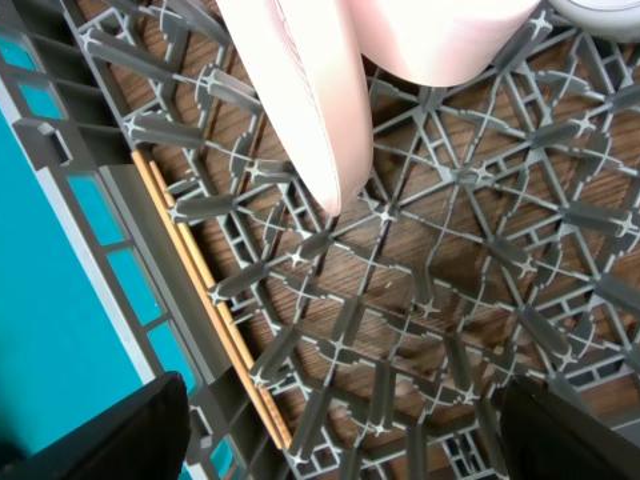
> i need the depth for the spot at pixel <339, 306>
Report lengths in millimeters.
roughly 328 mm
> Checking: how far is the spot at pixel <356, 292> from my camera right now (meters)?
roughly 0.322 m
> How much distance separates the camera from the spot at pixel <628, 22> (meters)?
roughly 0.202 m
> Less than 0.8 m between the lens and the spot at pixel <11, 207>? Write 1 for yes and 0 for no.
1
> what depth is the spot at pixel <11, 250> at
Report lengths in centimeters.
roughly 37.8 cm
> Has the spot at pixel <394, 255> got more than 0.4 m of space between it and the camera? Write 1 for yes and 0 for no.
0
